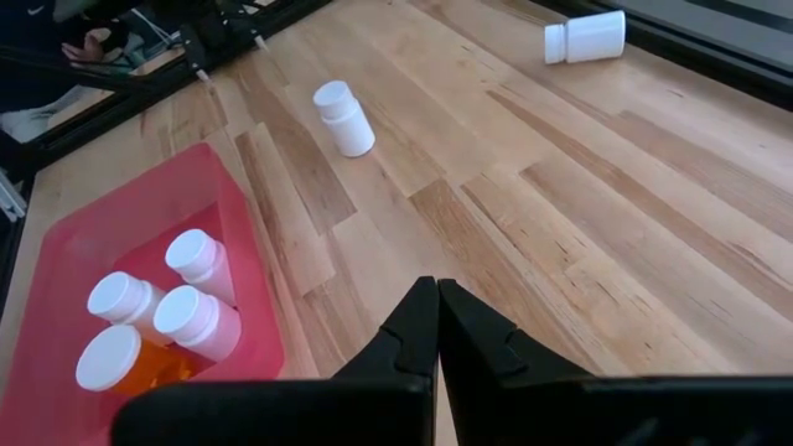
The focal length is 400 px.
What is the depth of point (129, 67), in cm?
76.8
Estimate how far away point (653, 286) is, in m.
0.260
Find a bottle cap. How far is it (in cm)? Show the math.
Pixel: (182, 316)
Endpoints: (159, 302), (208, 325)
Apparent size = √((208 - 159)² + (325 - 302)²) = 54 px
True size ≈ 3.9 cm
Depth = focal length · true size / apparent size = 400 · 3.9 / 54 = 28.9 cm
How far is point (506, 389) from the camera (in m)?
0.055
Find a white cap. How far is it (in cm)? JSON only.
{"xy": [108, 358], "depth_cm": 27.6}
